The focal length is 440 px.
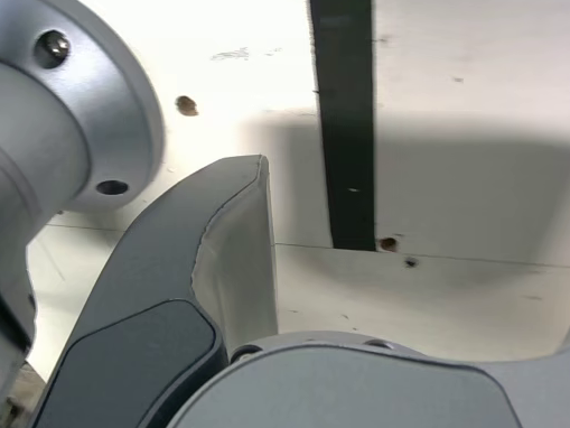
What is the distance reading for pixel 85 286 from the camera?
0.28 m

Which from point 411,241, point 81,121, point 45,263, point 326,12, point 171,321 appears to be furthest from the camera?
point 45,263

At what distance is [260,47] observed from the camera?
148 mm

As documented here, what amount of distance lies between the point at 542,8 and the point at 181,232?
0.12m

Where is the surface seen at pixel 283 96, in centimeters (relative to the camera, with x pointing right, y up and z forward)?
(0.0, 4.3, 15.8)

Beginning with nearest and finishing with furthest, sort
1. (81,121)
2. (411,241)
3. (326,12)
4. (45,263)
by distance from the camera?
(326,12), (81,121), (411,241), (45,263)

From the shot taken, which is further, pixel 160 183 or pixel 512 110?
pixel 160 183

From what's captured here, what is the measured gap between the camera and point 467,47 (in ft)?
0.44

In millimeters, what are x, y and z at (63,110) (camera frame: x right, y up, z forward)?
(-80, 37, 152)

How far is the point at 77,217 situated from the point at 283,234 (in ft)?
0.38

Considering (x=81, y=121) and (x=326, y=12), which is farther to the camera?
(x=81, y=121)

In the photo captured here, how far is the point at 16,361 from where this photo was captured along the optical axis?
144 mm

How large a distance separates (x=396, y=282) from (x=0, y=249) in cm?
16.3

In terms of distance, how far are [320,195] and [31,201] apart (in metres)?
0.11

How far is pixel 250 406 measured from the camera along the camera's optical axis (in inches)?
2.21

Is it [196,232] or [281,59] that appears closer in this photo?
[196,232]

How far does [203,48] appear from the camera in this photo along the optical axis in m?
0.15

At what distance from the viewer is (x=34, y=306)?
0.15 meters

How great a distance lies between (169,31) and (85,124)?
4.7cm

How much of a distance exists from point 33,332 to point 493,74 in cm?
17.9

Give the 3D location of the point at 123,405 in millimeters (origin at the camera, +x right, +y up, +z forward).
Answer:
(-23, -27, 61)

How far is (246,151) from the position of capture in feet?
0.58

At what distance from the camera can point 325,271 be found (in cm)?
21.5
